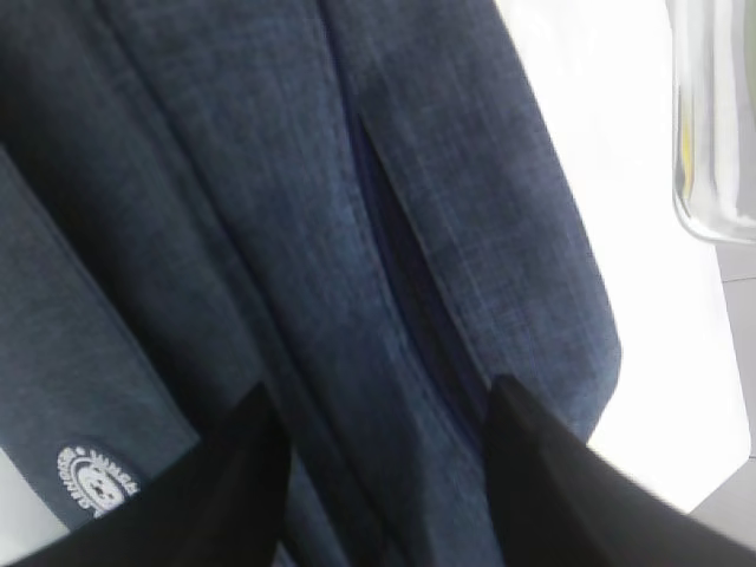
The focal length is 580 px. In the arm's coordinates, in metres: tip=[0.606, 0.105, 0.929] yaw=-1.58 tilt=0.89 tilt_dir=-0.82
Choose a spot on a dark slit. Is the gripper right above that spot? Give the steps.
Dark slit: at (403, 259)
Where the gripper would land: (389, 417)
Offset right in the image ~ -0.005 m (as if seen from straight overhead; perspective puts the point's pixel right of the landing spot)
Offset up in the image ~ 0.032 m
Image right, in the arm's axes = (cos(yaw), sin(yaw)) = (cos(-1.58), sin(-1.58)) = (-0.009, -1.000)
Image up, in the arm's axes = (-sin(yaw), cos(yaw)) = (1.000, -0.009)
Move = offset right * image right + offset up * image up = -0.005 * (-0.009, -1.000) + 0.032 * (1.000, -0.009) = (0.032, 0.005) m
Target = tip + move = (0.606, 0.105) + (0.032, 0.005) = (0.638, 0.110) m
Length of the move = sqrt(0.032**2 + 0.005**2) = 0.032 m
Lined up (within 0.02 m)? 0.032 >= 0.02, so no
